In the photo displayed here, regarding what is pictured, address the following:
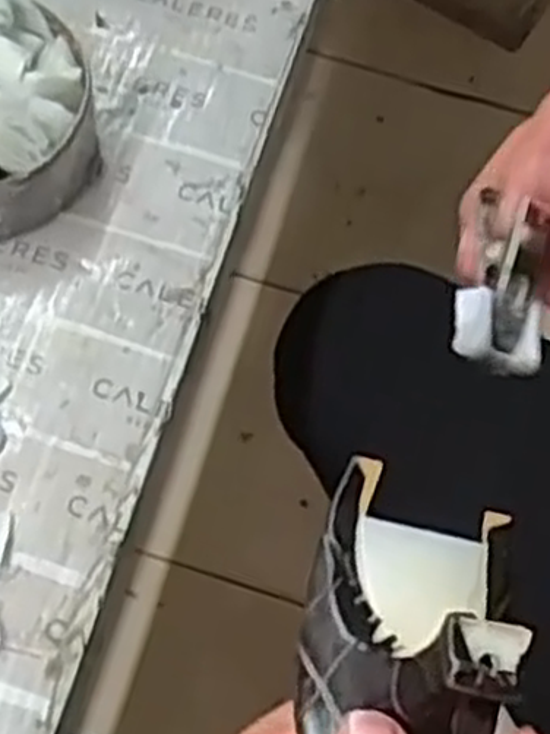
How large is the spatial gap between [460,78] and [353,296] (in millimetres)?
1008

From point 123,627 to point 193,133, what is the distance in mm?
868

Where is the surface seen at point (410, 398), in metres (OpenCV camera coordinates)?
(0.089, 0.020, 0.702)

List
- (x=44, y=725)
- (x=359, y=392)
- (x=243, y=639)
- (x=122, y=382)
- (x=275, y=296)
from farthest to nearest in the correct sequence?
(x=275, y=296), (x=243, y=639), (x=359, y=392), (x=122, y=382), (x=44, y=725)

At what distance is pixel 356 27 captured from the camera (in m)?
1.656

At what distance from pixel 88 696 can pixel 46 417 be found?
2.752 ft

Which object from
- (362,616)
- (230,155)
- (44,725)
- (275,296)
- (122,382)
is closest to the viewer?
(362,616)

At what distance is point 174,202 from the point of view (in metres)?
0.536

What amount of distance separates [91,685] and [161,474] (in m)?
0.272

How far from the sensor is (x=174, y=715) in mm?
1232

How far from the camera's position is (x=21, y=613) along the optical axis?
1.489 ft

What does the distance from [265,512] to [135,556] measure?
17.4cm

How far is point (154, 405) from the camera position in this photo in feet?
1.628

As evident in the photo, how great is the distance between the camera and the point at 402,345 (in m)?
0.708

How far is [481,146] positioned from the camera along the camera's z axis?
5.253ft

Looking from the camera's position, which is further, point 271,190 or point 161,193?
point 271,190

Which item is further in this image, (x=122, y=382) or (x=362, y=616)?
(x=122, y=382)

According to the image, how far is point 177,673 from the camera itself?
1258 millimetres

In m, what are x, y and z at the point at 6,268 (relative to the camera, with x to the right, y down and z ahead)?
(-0.132, -0.049, 0.517)

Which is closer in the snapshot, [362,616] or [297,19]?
[362,616]

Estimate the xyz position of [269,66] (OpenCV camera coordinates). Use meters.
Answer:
(-0.003, -0.164, 0.574)

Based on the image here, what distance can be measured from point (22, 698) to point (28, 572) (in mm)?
52

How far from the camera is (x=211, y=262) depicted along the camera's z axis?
527 mm
